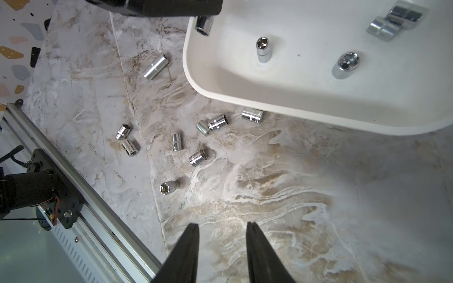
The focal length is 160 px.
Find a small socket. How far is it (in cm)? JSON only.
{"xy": [125, 129], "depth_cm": 27.8}
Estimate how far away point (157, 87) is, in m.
0.275
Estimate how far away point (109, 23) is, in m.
0.324
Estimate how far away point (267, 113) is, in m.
0.211
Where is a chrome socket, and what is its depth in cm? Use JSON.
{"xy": [159, 63], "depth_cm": 25.9}
